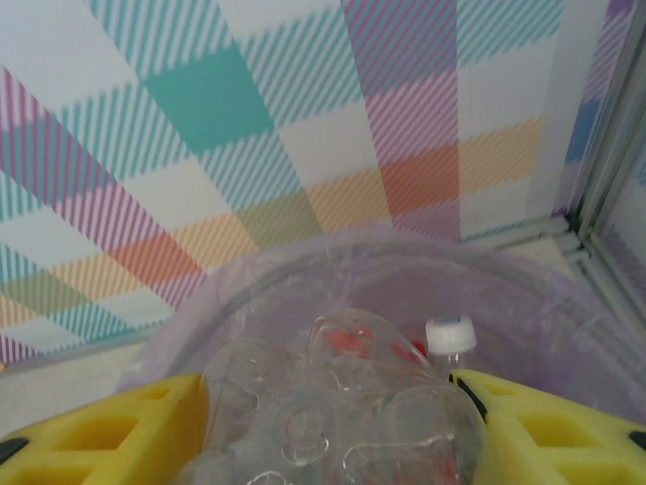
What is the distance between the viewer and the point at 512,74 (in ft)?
1.21

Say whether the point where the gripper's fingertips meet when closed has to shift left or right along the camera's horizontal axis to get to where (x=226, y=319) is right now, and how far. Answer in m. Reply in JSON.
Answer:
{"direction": "left", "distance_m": 0.061}

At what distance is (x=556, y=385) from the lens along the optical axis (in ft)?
0.66

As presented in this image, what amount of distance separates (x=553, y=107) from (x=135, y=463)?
0.47 m

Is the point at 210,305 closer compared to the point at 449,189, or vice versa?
the point at 210,305

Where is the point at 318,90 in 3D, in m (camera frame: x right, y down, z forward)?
(0.000, -0.137, 0.355)

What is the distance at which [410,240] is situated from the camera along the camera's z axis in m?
0.24

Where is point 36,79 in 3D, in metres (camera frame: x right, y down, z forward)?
(-0.225, -0.132, 0.315)

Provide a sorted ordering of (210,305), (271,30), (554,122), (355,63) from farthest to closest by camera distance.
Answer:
(554,122), (355,63), (271,30), (210,305)

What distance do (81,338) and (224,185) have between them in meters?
0.42

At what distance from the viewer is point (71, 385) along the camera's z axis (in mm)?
590

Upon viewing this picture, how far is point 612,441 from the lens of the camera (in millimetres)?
61

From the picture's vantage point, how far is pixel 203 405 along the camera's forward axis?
9.1cm

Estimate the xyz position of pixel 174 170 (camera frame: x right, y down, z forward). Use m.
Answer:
(-0.147, -0.075, 0.404)

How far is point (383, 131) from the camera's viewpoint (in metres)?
0.40

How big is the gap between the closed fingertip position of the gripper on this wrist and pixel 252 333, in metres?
0.18

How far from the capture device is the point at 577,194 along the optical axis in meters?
0.51

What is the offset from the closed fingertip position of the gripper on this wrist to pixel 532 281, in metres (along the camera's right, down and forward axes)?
(0.108, -0.016, 0.109)

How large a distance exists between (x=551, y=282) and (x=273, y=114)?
10.71 inches

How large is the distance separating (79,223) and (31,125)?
0.13 metres

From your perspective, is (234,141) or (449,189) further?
(449,189)

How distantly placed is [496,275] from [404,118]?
0.733 feet

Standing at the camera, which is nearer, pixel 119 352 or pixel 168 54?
pixel 168 54

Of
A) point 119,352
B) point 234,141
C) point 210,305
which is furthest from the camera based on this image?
point 119,352

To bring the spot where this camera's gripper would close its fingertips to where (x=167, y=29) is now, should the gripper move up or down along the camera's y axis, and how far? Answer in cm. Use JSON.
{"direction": "up", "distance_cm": 19.8}

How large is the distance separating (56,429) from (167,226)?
1.396 ft

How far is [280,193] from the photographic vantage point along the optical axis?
1.471 ft
